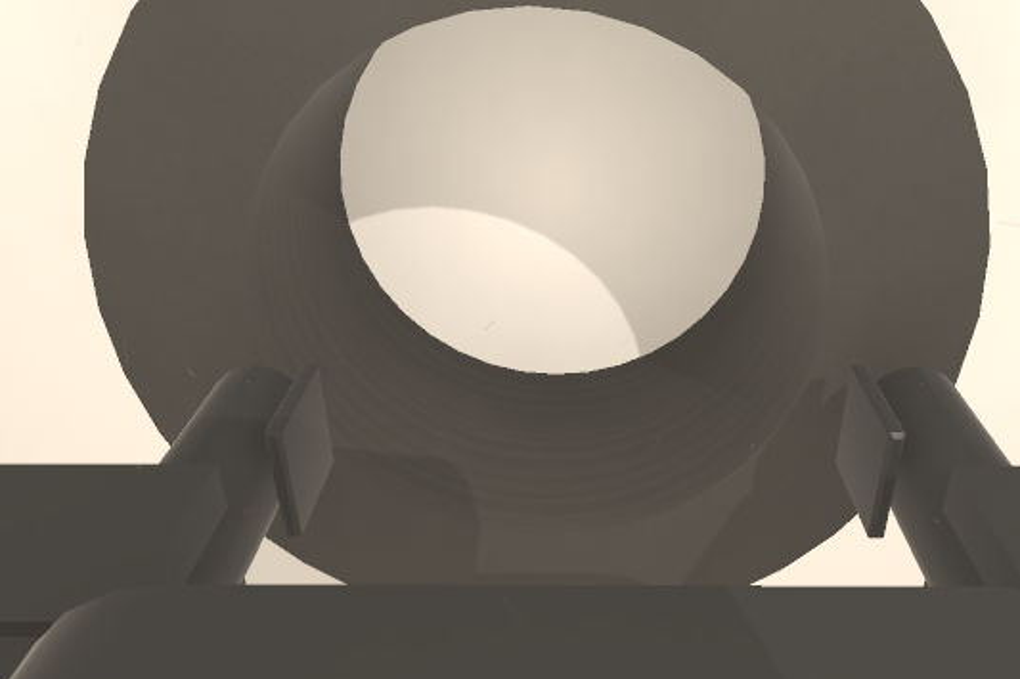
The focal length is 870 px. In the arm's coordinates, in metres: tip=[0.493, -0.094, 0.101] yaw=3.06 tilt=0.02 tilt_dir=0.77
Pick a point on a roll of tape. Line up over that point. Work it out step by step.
Roll of tape: at (500, 446)
Spot straight below the gripper: (587, 250)
Error right in the picture ≈ -0.015 m
Error up in the picture ≈ -0.026 m
Picture right, in the arm's axes = (cos(yaw), sin(yaw)) = (cos(3.06), sin(3.06)) = (-0.997, 0.082)
Picture up, in the arm's axes = (-sin(yaw), cos(yaw)) = (-0.082, -0.997)
Move = error right × picture right + error up × picture up = -0.015 × (-0.997, 0.082) + (-0.026) × (-0.082, -0.997) = (0.017, 0.025) m
Goal = tip + move = (0.493, -0.094) + (0.017, 0.025) = (0.510, -0.069) m
Length of the move = √(0.017² + 0.025²) = 0.030 m
Lined up before the move (within 0.02 m)? 0.030 ≥ 0.02, so no
